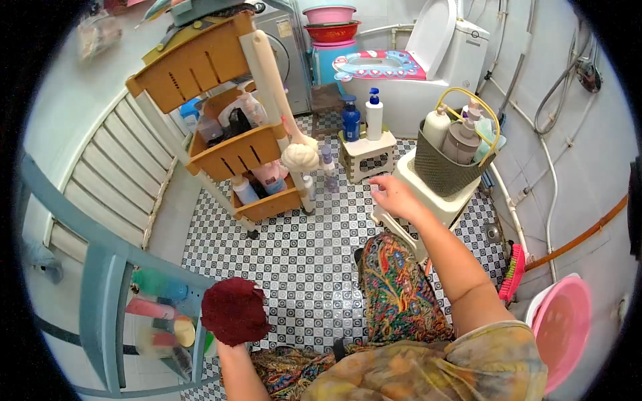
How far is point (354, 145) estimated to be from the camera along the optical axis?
854 mm

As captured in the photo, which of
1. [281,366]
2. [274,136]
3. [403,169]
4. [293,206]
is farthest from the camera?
[293,206]

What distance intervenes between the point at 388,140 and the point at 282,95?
59.4 centimetres

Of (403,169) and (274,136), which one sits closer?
(274,136)

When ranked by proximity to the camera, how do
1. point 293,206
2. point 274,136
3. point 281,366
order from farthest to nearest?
point 293,206
point 274,136
point 281,366

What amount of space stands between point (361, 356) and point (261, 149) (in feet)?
1.888

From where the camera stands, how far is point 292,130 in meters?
0.504

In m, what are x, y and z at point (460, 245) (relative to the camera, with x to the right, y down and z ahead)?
(0.215, 0.063, 0.291)

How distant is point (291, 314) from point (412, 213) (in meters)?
0.651

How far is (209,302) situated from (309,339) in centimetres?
51.4

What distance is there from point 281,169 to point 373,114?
1.467ft

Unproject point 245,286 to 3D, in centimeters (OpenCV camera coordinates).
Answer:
(-16.9, 15.4, 35.6)

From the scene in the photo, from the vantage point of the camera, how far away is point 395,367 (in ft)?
0.717

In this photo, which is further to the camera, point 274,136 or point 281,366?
point 274,136

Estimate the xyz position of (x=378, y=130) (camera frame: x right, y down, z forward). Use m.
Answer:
(0.199, -0.333, 0.814)

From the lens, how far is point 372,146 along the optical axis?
0.856 meters

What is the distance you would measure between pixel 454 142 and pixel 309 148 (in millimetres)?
357

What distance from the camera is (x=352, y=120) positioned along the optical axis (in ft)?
2.531

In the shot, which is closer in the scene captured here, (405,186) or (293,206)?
(405,186)

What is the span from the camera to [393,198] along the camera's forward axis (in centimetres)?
36.3

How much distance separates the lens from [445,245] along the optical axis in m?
0.301

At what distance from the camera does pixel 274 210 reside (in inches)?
37.80

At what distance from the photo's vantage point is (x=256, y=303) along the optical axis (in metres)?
0.355
